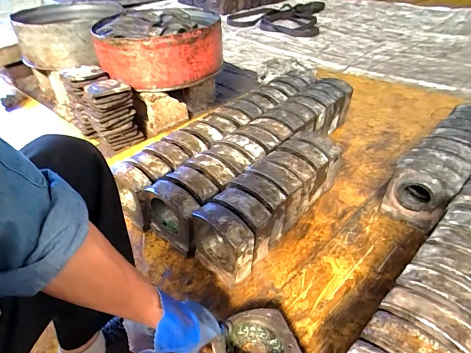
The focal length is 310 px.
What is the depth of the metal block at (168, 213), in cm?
92.2
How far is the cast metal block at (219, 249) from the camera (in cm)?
79.9
